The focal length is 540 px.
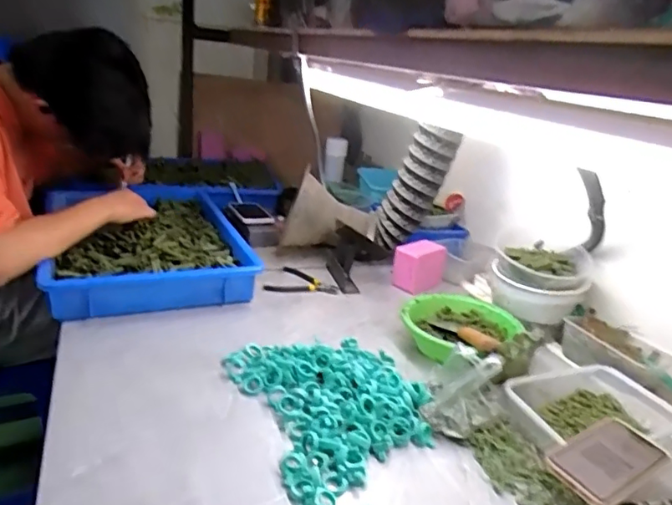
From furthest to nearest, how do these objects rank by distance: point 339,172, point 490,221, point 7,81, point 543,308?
point 339,172
point 490,221
point 7,81
point 543,308

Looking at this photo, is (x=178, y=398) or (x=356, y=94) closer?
(x=178, y=398)

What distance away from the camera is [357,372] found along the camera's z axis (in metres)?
0.78

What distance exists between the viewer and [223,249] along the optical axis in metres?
1.18

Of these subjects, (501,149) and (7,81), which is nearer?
(7,81)

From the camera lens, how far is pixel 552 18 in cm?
49.4

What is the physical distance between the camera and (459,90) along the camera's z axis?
2.237 feet

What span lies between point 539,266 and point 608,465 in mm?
416

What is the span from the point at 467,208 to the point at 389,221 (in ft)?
0.89

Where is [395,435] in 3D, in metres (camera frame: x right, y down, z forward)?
(0.076, 0.233, 0.694)

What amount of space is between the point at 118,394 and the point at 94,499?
0.569 feet

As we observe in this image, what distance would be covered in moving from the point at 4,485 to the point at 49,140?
3.419 ft

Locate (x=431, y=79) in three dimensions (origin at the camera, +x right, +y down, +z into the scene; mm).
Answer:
(120, -216, 680)

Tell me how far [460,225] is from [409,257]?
324 millimetres

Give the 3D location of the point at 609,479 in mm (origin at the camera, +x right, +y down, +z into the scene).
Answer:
(299, 248, 594)

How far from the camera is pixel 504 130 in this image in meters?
1.22

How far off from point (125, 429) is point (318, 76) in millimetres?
786

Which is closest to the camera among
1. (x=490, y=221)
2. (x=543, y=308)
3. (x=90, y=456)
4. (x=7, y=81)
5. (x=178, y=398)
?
(x=90, y=456)

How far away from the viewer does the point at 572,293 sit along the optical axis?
94.8 centimetres

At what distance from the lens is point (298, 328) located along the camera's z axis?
1.00 m

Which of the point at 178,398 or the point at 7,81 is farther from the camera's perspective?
the point at 7,81

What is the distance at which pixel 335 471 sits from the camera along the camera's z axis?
2.068 ft

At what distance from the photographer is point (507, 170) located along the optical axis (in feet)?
4.33
